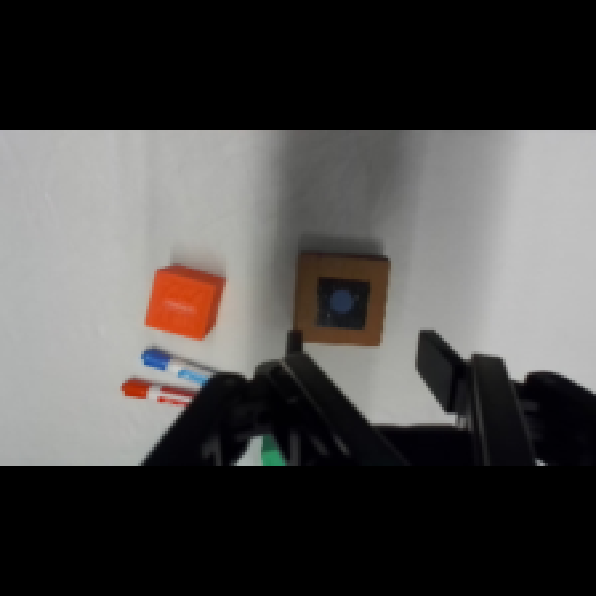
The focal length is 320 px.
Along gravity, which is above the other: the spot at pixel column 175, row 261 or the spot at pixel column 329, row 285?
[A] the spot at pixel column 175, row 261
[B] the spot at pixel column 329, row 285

B

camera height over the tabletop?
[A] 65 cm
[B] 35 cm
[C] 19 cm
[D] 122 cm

B

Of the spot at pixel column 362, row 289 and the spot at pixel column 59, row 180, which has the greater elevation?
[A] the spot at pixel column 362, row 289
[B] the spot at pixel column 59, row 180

A

